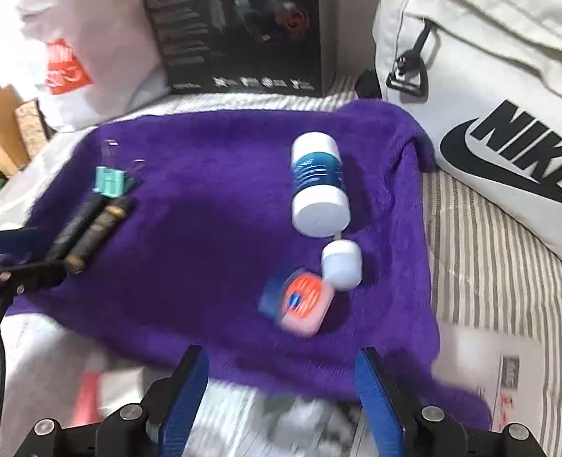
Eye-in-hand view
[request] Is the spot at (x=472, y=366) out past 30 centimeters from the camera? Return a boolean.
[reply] False
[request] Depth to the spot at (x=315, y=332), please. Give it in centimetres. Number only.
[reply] 15.7
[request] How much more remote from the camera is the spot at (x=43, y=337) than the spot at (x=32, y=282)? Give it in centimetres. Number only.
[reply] 4.4
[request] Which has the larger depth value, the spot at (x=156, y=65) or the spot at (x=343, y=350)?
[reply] spot at (x=156, y=65)
